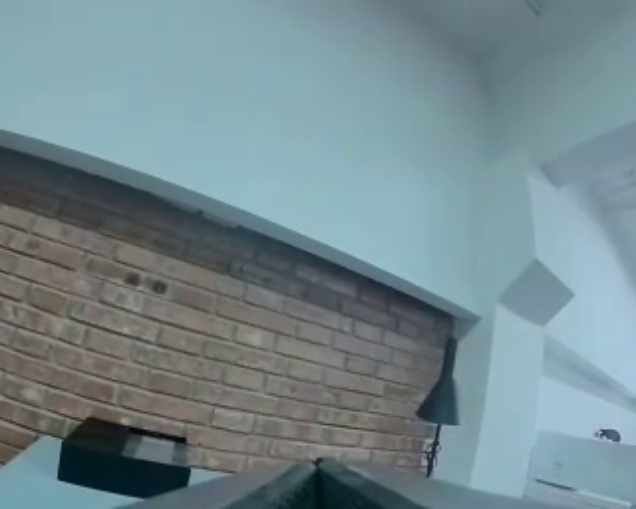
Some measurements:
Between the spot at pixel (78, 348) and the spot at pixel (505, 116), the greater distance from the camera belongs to the spot at pixel (505, 116).
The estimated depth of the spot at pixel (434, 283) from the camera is 97 centimetres.
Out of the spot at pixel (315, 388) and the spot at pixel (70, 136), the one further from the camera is the spot at pixel (315, 388).
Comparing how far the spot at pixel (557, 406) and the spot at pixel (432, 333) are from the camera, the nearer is the spot at pixel (432, 333).
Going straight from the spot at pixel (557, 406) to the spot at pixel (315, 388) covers 180 centimetres.
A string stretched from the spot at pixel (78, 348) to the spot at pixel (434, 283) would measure 106 centimetres.
